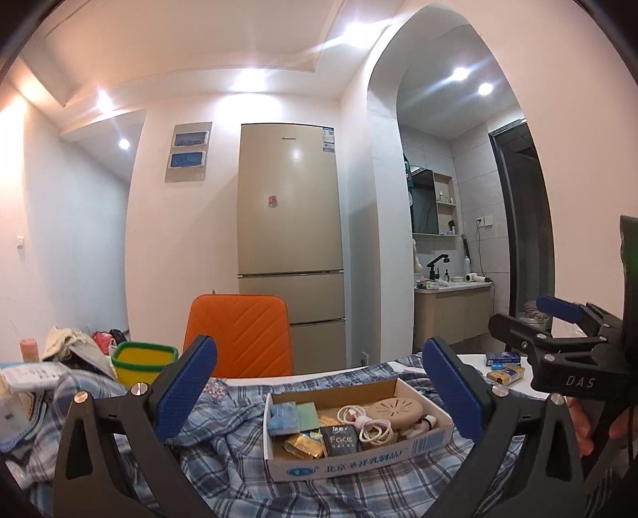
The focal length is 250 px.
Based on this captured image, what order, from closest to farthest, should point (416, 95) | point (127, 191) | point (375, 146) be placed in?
point (375, 146)
point (416, 95)
point (127, 191)

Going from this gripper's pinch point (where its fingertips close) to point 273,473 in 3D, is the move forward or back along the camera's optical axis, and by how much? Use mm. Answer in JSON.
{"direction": "forward", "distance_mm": 64}

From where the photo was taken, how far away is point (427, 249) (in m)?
1.95

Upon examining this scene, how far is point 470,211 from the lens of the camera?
1964 mm

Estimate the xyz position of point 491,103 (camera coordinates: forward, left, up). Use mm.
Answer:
(1347, -1492, 1399)

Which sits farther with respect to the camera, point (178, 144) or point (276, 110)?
point (276, 110)

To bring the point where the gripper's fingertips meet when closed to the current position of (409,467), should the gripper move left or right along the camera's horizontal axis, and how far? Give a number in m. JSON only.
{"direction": "right", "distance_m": 0.112}

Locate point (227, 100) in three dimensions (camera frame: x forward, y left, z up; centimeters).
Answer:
(156.1, 73.2, 134.9)

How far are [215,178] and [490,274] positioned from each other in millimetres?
2342

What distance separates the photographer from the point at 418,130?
2.00 m

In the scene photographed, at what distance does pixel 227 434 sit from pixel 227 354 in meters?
0.44

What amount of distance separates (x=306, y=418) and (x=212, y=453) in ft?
0.49

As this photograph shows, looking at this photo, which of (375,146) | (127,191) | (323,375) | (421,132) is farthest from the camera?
(127,191)

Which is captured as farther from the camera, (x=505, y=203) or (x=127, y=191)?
(x=127, y=191)

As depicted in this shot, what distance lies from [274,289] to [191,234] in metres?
0.82

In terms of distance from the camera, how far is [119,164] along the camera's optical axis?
2148mm

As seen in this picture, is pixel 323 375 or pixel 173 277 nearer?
pixel 323 375

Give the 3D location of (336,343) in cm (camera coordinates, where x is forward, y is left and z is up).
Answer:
(120.9, -9.4, -39.4)

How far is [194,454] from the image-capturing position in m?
0.21

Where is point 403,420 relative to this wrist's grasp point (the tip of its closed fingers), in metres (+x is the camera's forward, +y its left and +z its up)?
(0.130, -0.113, -0.168)

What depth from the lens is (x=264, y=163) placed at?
3.736ft

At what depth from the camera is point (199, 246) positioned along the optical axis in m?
1.52

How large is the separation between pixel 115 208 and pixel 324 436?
3661mm

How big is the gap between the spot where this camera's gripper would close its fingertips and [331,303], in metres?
1.09

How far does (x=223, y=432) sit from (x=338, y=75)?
6.966 feet

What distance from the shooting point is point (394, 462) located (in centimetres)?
21.7

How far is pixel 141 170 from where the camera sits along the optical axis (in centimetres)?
139.6
